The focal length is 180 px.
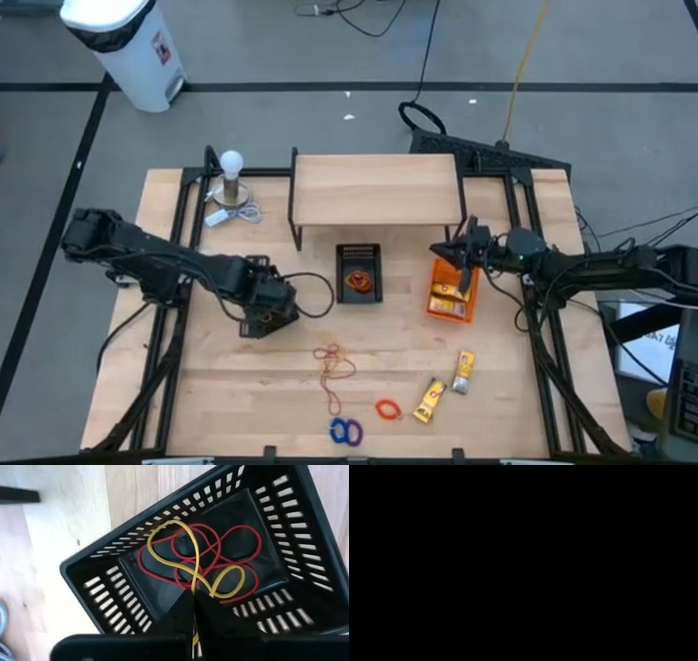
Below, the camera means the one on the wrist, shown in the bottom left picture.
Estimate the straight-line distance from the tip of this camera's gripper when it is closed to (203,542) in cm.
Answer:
5.7

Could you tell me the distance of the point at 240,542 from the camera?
145 mm

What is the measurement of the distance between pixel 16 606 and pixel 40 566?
0.075 metres

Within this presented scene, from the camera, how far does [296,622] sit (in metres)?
0.128

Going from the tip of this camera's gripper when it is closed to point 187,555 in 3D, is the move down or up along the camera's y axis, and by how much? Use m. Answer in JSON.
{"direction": "up", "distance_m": 0.028}

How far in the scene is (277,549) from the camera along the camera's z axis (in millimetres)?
141

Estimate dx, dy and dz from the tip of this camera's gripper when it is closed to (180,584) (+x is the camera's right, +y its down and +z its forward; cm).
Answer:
(-0.6, -0.1, 4.9)

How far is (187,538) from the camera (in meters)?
0.151

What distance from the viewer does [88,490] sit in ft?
0.521

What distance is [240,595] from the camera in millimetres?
157

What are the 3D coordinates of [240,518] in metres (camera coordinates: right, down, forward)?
(0.052, -0.037, 0.141)

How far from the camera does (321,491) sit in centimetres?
12.8

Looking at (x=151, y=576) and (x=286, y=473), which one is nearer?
(x=286, y=473)

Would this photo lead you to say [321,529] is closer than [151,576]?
Yes

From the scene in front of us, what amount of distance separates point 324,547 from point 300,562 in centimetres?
2.7

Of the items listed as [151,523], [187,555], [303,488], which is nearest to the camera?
[303,488]

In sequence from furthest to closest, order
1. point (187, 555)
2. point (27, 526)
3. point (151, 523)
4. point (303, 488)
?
point (27, 526), point (187, 555), point (151, 523), point (303, 488)

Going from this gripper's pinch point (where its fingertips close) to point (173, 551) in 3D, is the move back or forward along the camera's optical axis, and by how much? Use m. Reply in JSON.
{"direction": "forward", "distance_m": 0.045}

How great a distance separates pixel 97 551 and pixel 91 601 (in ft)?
0.120

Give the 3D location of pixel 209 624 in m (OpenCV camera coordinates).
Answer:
(0.014, 0.024, 0.071)

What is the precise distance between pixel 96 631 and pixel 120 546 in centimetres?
13.1

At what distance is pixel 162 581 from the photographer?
16.6 centimetres

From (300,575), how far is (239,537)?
0.053 meters

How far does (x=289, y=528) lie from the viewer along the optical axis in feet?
0.383

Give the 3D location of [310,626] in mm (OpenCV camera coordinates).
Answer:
(89, 41, 116)

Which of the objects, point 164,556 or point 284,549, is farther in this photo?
point 164,556

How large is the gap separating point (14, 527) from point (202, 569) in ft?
0.658
